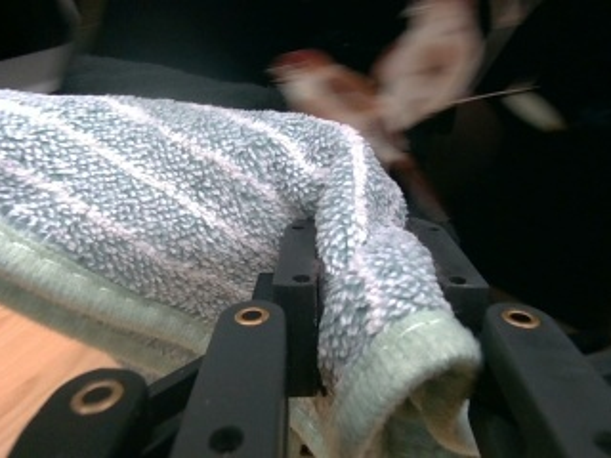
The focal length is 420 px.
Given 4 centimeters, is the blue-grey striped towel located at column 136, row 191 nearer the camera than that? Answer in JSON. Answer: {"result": false}
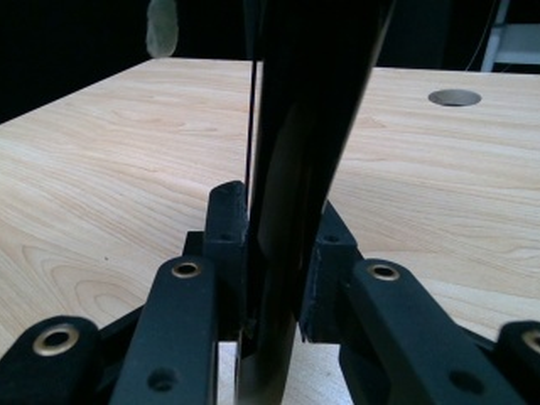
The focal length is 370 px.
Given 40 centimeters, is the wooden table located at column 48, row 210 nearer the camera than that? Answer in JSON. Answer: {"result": true}
